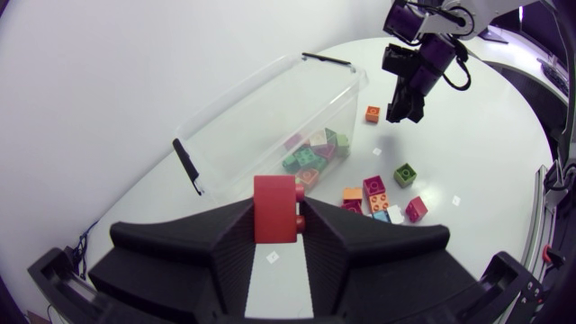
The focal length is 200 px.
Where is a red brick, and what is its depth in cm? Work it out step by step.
Position in the image: (274, 207)
Opposite edges: (278, 174), (279, 243)
Size in pixels = sqrt((279 - 278)**2 + (243 - 174)**2) = 69 px
Physical size ~ 3.4 cm
Distance = focal length * physical size / size in pixels = 200 * 3.4 / 69 = 9.9 cm
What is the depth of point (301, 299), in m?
0.24
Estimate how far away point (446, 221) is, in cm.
24.0
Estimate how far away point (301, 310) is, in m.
0.23
